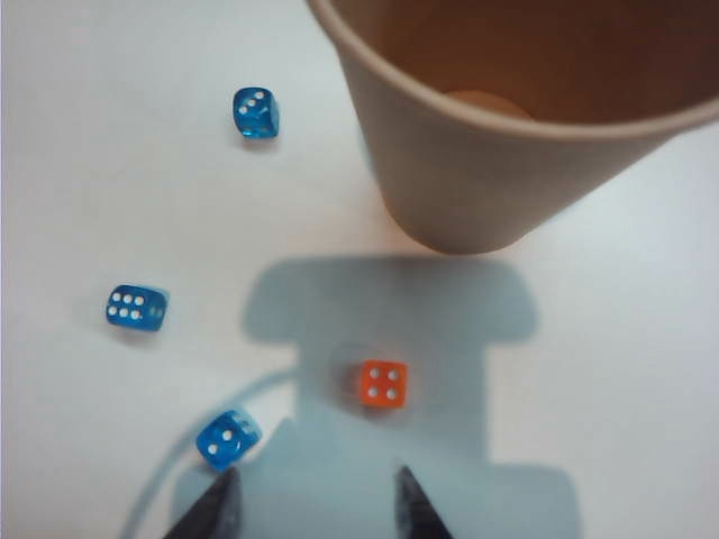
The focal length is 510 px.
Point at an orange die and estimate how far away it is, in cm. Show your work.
Pixel: (383, 378)
Opposite edges: (359, 381), (406, 386)
Size in pixels = √((406 − 359)² + (386 − 381)²) = 47 px
Physical size ≈ 1.2 cm
Depth = focal length × physical size ÷ size in pixels = 510 × 1.2 ÷ 47 = 13.0 cm
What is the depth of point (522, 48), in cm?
13.7
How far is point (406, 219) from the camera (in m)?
0.14
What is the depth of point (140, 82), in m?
0.17
